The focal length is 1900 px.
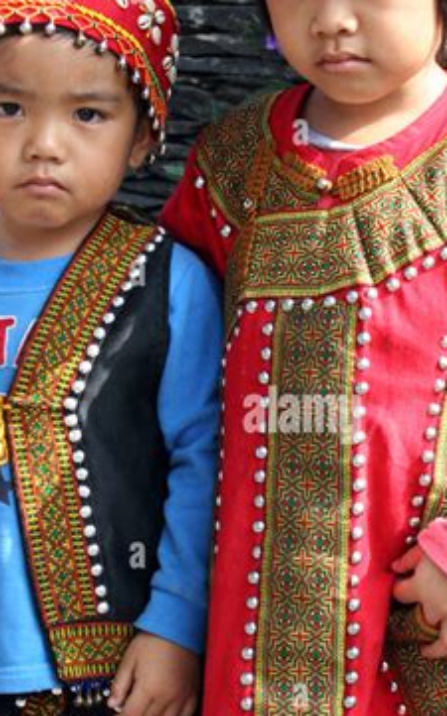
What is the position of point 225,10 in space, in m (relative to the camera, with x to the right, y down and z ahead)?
(0.01, -0.94, 5.22)

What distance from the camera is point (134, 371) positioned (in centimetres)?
257

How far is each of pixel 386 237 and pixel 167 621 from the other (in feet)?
1.94

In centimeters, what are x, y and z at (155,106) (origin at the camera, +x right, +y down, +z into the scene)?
(-9, -34, 261)

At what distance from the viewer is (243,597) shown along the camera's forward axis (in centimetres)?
248

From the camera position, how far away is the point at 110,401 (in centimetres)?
256

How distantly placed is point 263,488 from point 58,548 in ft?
0.96

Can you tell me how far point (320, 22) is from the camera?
239cm

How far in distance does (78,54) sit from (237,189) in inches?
11.5

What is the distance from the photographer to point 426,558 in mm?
2405

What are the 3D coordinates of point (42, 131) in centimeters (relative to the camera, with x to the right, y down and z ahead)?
(-24, -29, 251)

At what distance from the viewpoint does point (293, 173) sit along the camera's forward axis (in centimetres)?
255

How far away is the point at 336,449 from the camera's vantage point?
8.05 feet

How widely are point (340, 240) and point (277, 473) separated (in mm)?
314

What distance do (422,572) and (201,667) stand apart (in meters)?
0.37

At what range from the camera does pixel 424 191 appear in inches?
97.7

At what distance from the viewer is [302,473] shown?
2.46m

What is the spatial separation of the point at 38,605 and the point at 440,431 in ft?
1.93
